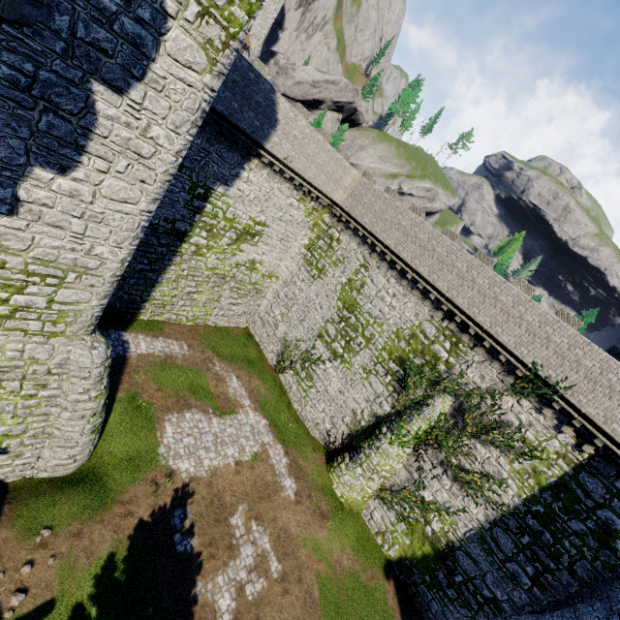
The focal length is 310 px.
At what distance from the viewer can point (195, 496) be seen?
1445cm

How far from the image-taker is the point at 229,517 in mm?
14914

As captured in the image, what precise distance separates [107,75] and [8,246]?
4.67m

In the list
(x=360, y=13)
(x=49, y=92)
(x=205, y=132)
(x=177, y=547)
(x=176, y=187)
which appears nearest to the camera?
(x=49, y=92)

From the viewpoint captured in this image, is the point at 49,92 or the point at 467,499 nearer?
the point at 49,92

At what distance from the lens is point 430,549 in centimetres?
1747

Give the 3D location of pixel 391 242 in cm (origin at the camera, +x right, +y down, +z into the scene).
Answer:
(544, -447, 2059)

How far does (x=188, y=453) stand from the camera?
1555 cm

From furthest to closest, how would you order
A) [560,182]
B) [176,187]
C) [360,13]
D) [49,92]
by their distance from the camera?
[560,182], [360,13], [176,187], [49,92]

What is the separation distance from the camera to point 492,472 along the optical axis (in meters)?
16.2

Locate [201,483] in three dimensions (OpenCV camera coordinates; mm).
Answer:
(-5276, 8418, 15008)

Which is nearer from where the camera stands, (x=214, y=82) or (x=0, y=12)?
(x=0, y=12)

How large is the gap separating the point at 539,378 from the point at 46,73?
2018cm

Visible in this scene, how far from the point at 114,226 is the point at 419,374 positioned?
17.2 meters

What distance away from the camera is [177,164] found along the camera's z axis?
8477 mm

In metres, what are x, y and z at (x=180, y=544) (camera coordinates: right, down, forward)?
(-5.33, 9.68, 12.77)

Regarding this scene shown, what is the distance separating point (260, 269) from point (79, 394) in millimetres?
16179

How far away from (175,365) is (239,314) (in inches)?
319

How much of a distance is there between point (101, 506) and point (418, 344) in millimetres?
17359

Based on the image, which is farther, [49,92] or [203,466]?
[203,466]

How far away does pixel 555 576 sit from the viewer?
1432 centimetres

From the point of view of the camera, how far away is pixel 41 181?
6.99 metres

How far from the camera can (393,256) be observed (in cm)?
2056
